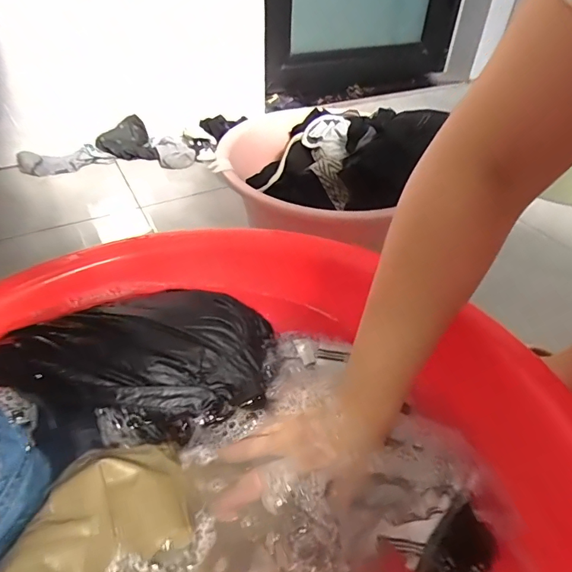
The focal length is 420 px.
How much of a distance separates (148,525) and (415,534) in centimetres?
17.7

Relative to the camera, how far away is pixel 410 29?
4.072 ft

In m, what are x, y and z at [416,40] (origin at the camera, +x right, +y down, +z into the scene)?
(0.391, -0.737, 1.266)

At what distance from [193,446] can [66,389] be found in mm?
103

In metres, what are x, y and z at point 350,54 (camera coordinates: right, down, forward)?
(0.183, -0.658, 1.200)

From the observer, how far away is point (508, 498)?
30.5cm

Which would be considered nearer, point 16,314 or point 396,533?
point 396,533

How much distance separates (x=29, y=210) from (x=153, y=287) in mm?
462

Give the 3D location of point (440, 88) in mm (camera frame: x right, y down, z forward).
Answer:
(449, -573, 1224)

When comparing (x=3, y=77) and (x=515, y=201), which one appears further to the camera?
(x=3, y=77)

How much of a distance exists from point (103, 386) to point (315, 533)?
0.596 ft

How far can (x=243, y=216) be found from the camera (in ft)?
2.701

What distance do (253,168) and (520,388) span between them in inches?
20.87

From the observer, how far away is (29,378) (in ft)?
1.017

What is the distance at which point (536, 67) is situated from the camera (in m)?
0.221

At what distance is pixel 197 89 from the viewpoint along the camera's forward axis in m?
0.964

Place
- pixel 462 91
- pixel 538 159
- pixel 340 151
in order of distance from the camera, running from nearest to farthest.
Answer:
pixel 538 159, pixel 340 151, pixel 462 91

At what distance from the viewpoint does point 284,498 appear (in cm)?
28.6

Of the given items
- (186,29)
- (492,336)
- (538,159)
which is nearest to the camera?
(538,159)

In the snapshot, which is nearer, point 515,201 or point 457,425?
point 515,201

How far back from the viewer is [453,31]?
126.0cm

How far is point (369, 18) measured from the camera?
1.172 meters

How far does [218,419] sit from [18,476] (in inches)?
5.20
